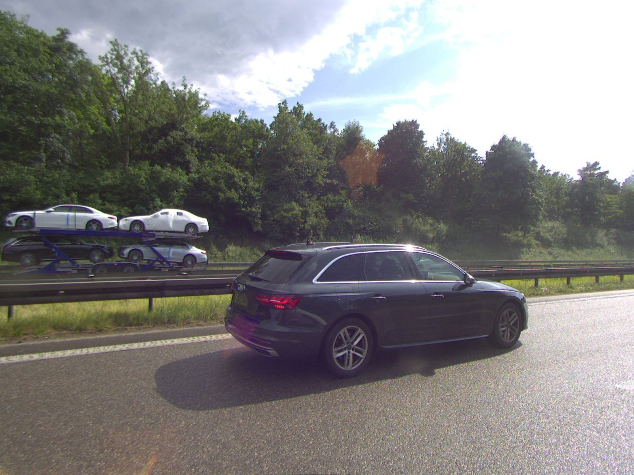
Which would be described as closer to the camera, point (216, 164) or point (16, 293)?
point (16, 293)

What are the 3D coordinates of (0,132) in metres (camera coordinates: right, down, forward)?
(-24.31, -7.71, 30.03)

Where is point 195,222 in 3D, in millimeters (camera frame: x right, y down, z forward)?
(-7319, -850, 23434)

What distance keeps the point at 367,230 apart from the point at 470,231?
16566mm

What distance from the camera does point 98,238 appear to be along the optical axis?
20749mm

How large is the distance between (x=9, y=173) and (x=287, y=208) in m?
21.5

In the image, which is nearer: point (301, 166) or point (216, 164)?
point (216, 164)

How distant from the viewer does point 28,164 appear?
28.5 metres

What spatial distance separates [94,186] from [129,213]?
11.2 meters

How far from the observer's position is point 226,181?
3488 cm

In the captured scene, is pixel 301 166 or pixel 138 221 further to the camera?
pixel 301 166

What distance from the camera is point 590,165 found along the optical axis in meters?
79.6

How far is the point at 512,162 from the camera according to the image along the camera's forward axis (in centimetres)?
4940

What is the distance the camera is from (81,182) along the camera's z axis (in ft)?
100

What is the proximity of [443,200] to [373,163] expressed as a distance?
1176 centimetres

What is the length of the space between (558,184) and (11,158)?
81.2m

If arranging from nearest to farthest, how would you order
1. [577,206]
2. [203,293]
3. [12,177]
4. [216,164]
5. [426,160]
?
1. [203,293]
2. [12,177]
3. [216,164]
4. [426,160]
5. [577,206]

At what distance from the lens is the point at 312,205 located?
39308 millimetres

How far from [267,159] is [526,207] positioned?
32402 millimetres

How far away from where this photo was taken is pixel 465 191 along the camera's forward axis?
2207 inches

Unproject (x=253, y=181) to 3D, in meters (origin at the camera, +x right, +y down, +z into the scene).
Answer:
(-5.85, -4.99, 36.03)

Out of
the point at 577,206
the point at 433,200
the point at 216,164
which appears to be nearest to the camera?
the point at 216,164

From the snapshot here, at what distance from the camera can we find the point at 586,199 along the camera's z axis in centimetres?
6702
